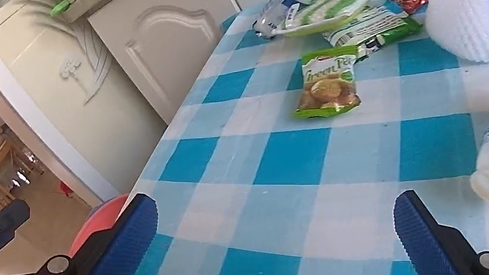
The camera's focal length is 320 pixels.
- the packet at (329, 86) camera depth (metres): 0.27
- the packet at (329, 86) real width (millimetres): 46
